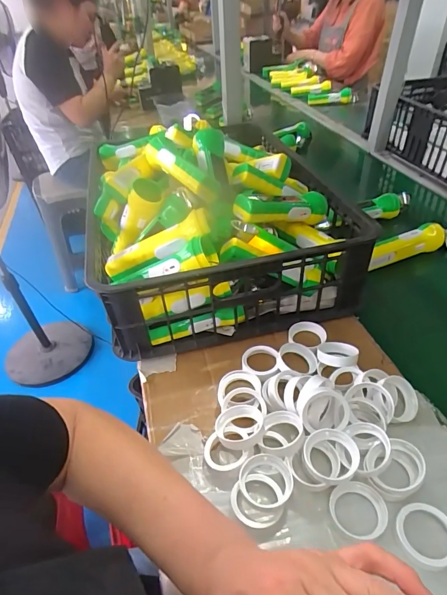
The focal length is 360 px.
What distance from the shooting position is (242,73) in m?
2.149

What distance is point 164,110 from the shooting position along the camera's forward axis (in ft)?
4.794

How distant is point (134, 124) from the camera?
4.937 feet

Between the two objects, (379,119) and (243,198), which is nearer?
(243,198)

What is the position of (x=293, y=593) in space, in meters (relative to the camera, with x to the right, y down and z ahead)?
(0.036, 0.155, 0.176)

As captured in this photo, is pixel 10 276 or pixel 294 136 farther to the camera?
pixel 10 276

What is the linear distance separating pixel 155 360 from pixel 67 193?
135.2 cm

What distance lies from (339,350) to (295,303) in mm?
95

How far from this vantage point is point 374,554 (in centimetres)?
20.5

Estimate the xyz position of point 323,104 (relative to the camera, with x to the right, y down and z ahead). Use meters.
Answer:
(0.408, -0.781, 1.569)

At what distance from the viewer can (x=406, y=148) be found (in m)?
1.047

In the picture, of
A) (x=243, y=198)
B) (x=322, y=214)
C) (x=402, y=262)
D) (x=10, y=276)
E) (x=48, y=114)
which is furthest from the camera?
(x=48, y=114)

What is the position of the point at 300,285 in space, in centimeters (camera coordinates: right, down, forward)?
(11.1, -1.5, 52.9)

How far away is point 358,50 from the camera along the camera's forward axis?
1962 mm

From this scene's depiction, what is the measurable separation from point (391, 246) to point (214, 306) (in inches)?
14.43

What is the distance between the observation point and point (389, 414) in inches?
15.53

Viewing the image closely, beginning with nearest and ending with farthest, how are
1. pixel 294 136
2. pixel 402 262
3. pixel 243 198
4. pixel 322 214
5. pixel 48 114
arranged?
pixel 243 198 < pixel 322 214 < pixel 402 262 < pixel 294 136 < pixel 48 114

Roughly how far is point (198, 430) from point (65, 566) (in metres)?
0.234

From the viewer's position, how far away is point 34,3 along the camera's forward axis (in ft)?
5.266

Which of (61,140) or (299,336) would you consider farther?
(61,140)

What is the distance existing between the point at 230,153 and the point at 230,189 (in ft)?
0.581

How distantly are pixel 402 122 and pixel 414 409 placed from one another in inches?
37.10

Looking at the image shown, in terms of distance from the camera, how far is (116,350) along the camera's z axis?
0.525 meters
